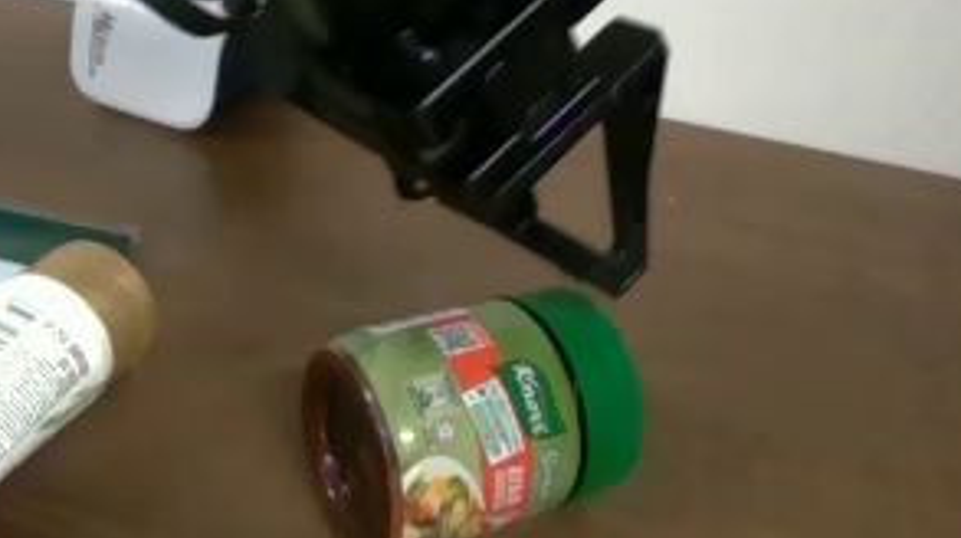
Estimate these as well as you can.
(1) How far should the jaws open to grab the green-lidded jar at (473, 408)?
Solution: About 6.2 centimeters.
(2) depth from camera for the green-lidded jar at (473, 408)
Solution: About 29.4 centimeters.
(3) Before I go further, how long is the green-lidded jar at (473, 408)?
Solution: About 10.5 centimeters.
